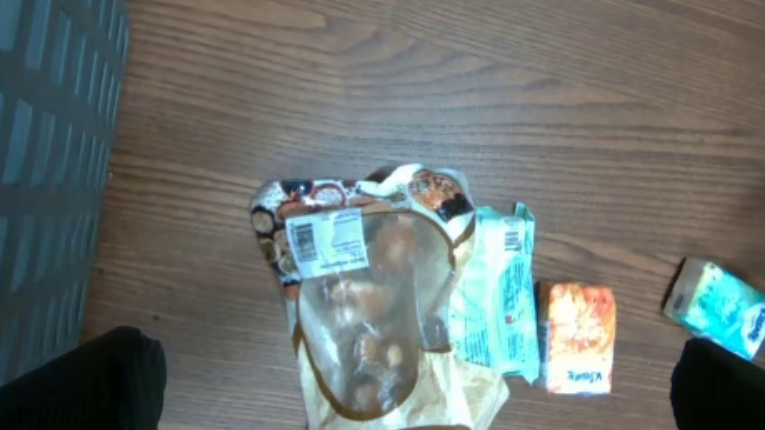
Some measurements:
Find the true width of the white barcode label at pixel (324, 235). 1.8 inches, roughly.
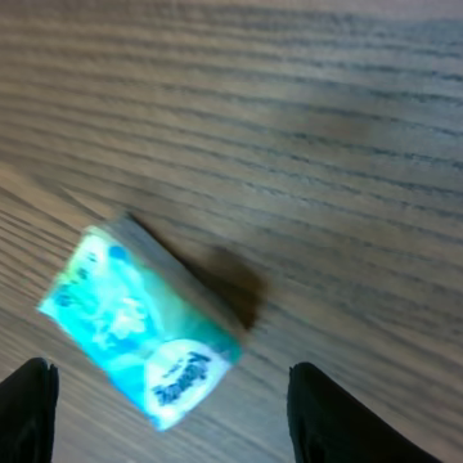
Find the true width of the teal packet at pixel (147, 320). 2.0 inches, roughly.
